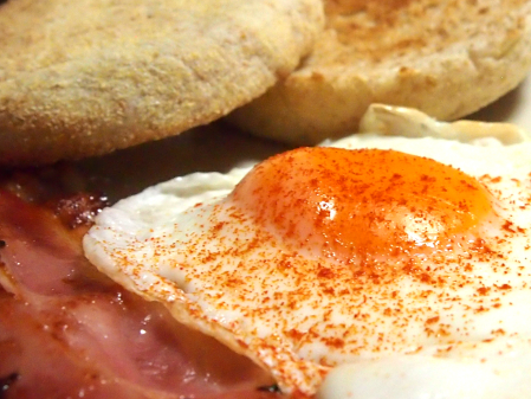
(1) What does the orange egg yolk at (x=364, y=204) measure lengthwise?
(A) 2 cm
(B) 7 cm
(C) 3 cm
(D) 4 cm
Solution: (D)
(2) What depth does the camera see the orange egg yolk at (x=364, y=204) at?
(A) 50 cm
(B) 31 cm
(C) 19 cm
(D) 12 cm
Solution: (C)
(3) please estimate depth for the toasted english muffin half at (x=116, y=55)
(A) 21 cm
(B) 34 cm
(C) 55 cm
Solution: (A)
